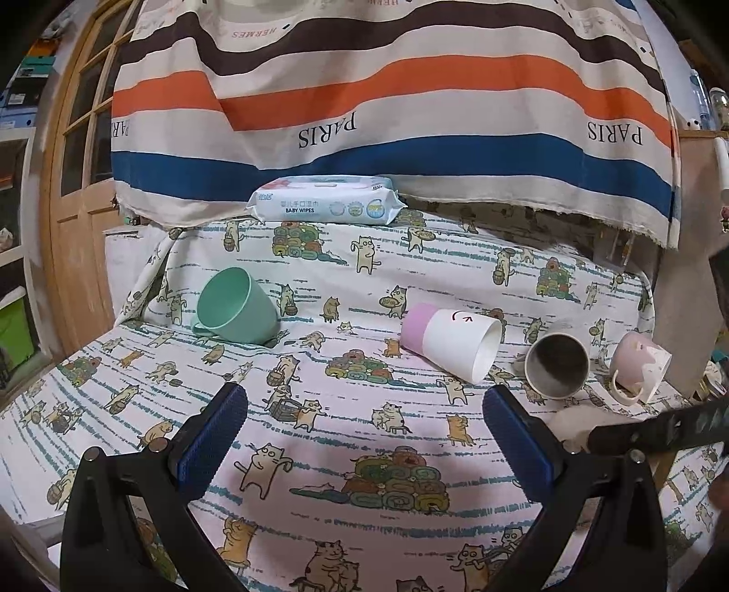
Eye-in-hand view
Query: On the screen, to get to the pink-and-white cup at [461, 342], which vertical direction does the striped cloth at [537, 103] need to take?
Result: down
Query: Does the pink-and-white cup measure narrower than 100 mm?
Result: yes
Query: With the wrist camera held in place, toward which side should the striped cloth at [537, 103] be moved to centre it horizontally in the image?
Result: left
